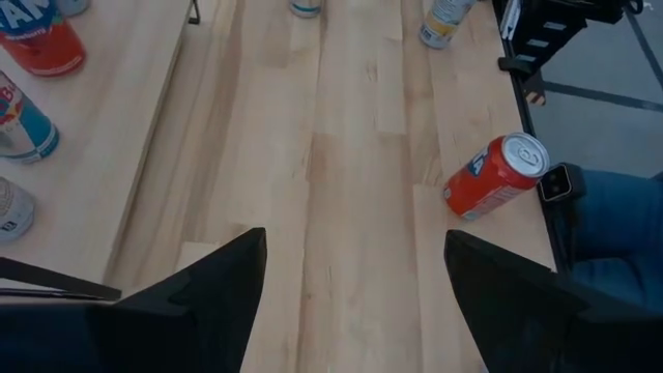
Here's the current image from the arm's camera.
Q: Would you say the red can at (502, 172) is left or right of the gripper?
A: right
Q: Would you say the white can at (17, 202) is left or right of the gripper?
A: left
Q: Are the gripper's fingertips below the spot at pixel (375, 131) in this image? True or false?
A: True.
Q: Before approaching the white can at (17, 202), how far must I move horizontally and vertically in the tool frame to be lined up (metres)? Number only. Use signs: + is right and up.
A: [-0.283, -0.053]
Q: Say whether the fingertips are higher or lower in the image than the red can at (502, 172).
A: Lower.
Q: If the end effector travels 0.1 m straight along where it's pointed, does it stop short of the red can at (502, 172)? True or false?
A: True.
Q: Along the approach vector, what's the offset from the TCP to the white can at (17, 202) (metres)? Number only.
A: 0.167
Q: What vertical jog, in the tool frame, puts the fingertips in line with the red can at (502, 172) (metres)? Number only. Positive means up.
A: -0.047
